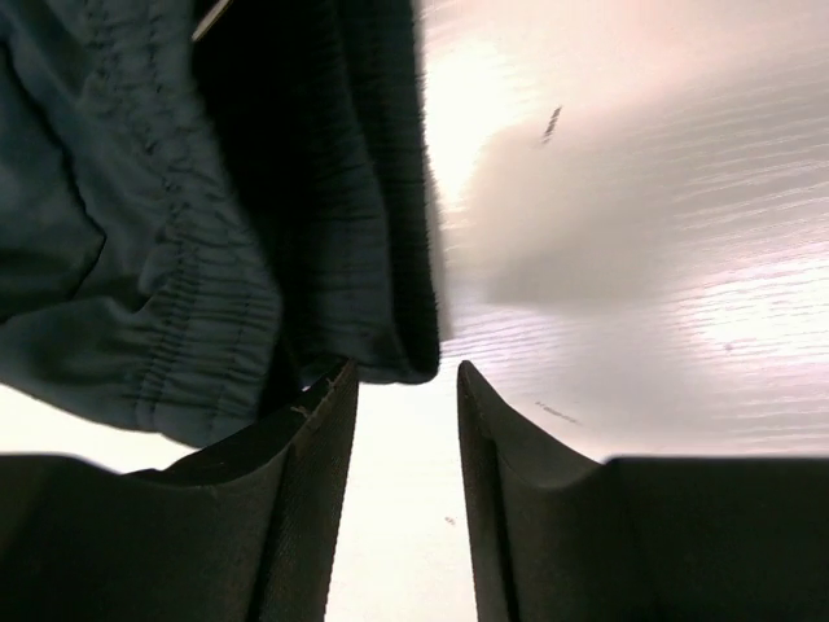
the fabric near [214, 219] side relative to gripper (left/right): Left.
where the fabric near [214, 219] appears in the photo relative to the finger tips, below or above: Above.
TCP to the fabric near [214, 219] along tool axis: 4.2 cm.
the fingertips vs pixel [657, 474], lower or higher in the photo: Higher.
